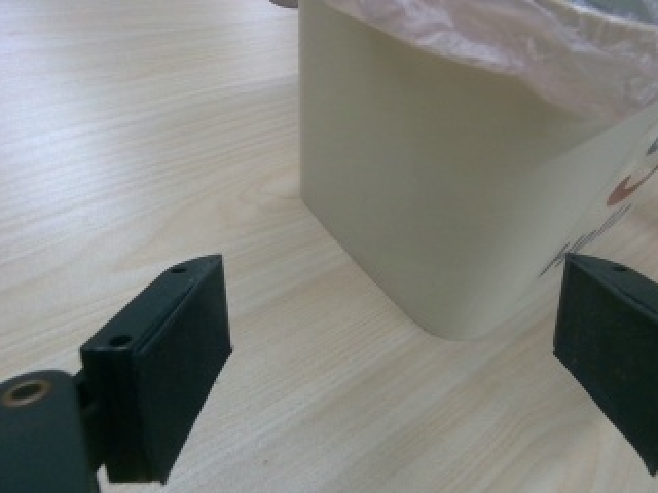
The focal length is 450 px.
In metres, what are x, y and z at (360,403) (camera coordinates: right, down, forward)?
(0.013, 0.065, 0.182)

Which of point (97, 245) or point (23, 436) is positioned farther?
point (97, 245)

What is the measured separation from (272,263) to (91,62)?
235 mm

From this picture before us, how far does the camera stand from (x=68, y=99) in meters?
0.306

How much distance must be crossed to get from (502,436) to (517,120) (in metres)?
0.127

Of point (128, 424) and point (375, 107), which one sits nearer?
point (128, 424)

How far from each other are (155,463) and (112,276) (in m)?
0.162

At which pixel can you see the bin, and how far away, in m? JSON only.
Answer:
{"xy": [467, 196], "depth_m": 0.152}

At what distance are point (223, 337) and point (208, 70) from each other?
0.999 ft

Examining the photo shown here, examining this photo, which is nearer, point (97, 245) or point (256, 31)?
point (97, 245)

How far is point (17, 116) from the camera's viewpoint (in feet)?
0.946

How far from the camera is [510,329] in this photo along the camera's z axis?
0.213 meters

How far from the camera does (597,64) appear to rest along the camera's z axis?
0.311ft

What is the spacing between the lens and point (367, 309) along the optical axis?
21.5 centimetres

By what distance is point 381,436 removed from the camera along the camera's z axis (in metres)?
0.174

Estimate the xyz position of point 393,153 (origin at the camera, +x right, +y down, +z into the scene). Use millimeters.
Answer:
(26, -37, 173)

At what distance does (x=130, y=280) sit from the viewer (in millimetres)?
214

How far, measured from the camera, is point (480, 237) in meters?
0.159
